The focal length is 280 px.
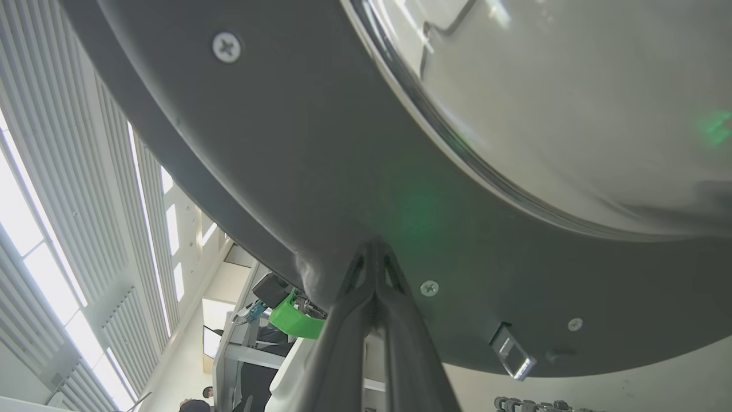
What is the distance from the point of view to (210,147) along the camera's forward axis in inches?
3.56

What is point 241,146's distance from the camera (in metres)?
0.089

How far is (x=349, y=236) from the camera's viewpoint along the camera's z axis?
10.9 centimetres

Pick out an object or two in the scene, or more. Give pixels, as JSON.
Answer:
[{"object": "glass", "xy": [572, 114]}]

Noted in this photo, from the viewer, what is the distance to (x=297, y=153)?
0.302 ft

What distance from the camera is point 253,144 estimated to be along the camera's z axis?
0.089 metres

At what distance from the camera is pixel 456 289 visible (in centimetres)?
11.9
